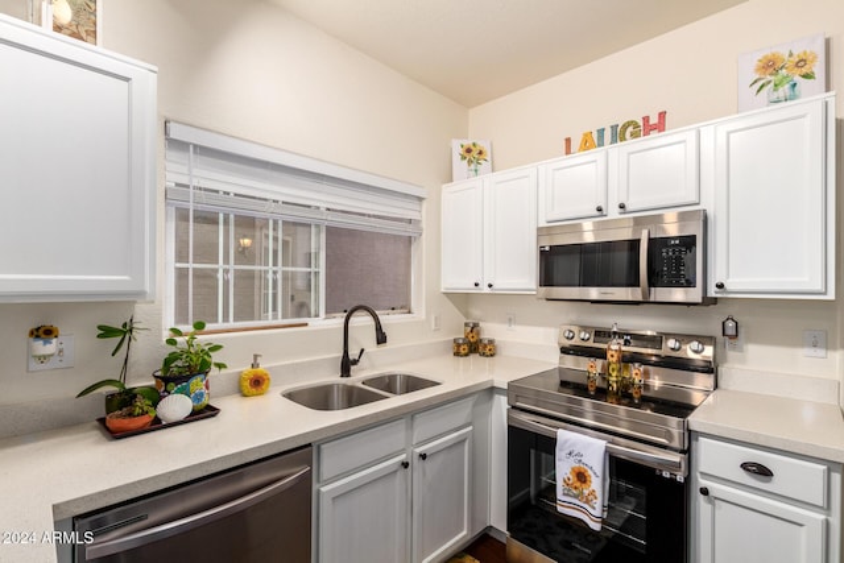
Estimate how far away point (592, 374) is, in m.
2.113
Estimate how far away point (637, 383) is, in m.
2.017
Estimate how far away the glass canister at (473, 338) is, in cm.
287.9
